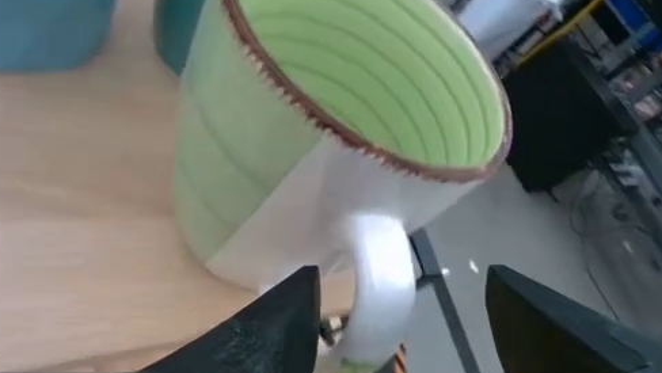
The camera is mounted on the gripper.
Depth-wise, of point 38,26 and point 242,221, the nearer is point 242,221.
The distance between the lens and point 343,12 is 15.6cm.
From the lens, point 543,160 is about 205.7cm away.
